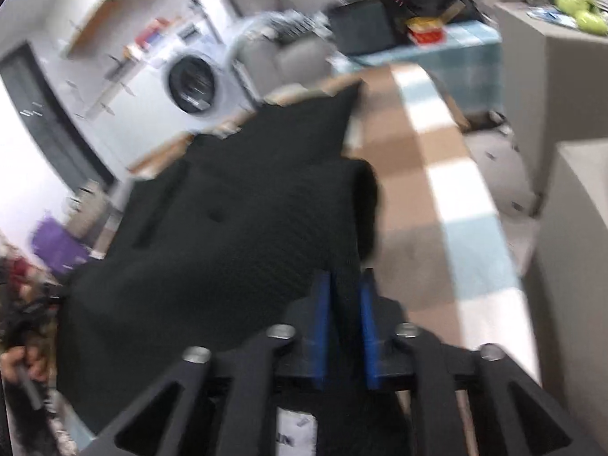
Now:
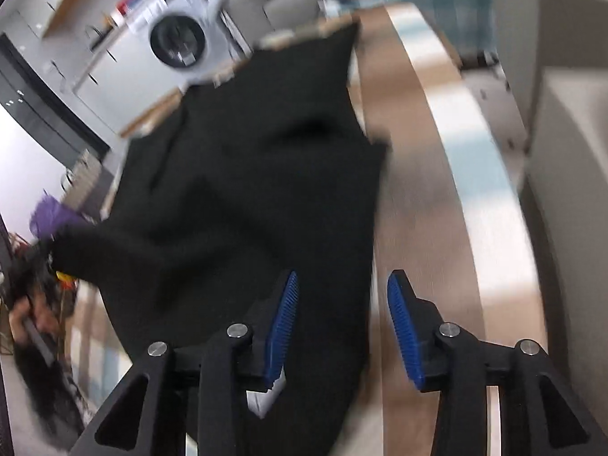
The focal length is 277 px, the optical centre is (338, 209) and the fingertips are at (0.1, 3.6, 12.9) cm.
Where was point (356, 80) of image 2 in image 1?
[353, 142]
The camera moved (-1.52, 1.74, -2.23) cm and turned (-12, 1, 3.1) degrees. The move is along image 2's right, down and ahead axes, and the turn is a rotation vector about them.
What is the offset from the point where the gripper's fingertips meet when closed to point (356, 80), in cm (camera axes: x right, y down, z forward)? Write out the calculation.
Match in image 1: (353, 142)
Lens distortion: too large to triangulate
Depth ≈ 30.3 cm
Right of the camera ≈ 2.1 cm
Down from the camera ≈ -15.4 cm
From the fingertips = (right, down, depth) - fingertips = (2.1, -15.4, 30.3) - (0.1, 3.6, 12.9) = (2.0, -19.0, 17.4) cm
If I closed now, would that point be between the fingertips? no
